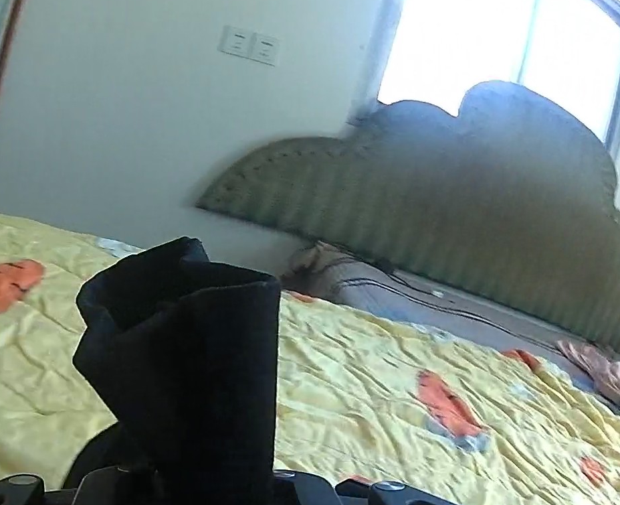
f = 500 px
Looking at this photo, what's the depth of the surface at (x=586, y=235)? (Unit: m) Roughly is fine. 1.8 meters.
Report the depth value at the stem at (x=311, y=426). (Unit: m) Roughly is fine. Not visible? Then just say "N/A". N/A
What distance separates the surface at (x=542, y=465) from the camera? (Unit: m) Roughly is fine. 0.6 meters.
